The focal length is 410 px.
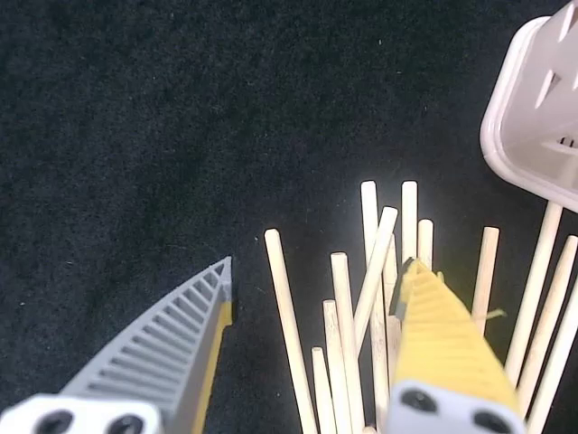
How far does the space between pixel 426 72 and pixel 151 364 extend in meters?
0.154

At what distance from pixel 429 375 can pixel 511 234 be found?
4.25 inches

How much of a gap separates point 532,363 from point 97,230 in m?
0.183

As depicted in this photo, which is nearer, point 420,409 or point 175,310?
point 420,409

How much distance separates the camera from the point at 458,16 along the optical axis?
0.175m

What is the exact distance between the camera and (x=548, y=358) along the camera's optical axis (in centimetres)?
17.2

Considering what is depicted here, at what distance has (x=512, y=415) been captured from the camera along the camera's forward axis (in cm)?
7.7

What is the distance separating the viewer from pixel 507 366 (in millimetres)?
169

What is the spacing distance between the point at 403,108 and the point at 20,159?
0.156 metres

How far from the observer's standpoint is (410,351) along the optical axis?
0.325ft

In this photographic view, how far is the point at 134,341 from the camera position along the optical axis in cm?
9.2

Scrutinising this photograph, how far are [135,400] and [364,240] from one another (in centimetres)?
11.5

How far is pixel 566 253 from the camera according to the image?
172 mm

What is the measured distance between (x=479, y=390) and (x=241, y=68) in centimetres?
14.0

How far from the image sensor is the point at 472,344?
0.327ft

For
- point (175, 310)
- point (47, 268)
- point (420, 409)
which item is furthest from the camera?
point (47, 268)

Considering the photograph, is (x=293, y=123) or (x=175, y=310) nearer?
(x=175, y=310)

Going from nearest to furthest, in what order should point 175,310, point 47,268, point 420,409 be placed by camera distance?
point 420,409 → point 175,310 → point 47,268

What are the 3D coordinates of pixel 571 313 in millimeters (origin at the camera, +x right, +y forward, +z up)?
(122, 172, -42)

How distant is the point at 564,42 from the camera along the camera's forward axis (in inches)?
5.57

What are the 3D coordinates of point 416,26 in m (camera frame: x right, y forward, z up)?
(0.058, 0.174, 0.078)

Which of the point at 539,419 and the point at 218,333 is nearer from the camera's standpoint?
the point at 218,333

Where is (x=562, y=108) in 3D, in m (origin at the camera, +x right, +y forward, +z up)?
(0.092, 0.134, 0.033)
